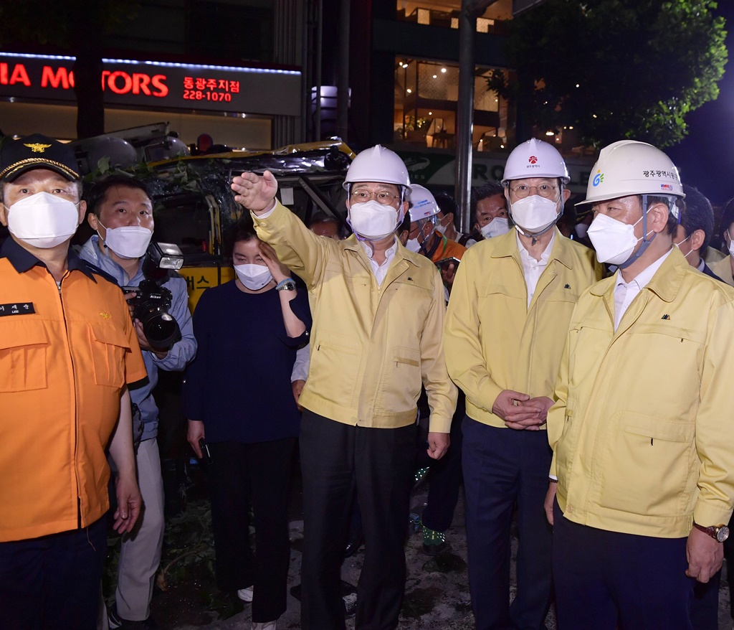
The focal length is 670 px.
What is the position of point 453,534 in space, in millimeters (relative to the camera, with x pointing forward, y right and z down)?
(5000, 645, 1640)

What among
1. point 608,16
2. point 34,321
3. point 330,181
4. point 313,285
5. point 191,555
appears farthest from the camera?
point 608,16

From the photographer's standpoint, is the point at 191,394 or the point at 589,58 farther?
the point at 589,58

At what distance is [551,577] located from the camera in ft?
11.2

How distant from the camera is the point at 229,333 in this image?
3.72 meters

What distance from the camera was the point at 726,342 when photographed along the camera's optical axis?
232 cm

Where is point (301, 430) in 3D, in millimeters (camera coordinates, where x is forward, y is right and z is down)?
(3453, -338, 597)

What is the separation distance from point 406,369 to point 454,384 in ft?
1.26

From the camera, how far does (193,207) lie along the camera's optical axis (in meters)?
6.26

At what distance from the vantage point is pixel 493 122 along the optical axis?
2344 centimetres

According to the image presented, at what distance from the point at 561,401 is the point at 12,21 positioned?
12.4m

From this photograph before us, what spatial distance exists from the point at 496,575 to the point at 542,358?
3.75 ft

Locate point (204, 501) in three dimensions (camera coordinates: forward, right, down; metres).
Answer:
(5.00, -1.21, 1.39)

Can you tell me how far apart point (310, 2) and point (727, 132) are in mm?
15077

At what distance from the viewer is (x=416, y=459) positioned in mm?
5051

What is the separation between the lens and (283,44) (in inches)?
750

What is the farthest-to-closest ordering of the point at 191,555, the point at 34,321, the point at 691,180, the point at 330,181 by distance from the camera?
1. the point at 691,180
2. the point at 330,181
3. the point at 191,555
4. the point at 34,321

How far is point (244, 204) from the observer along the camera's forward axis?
2830 millimetres

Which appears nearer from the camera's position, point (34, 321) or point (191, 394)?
point (34, 321)

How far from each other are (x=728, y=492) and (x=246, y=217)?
104 inches

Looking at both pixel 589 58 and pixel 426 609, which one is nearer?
pixel 426 609

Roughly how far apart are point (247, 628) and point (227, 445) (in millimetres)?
1033

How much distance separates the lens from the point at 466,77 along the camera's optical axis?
10.0 m
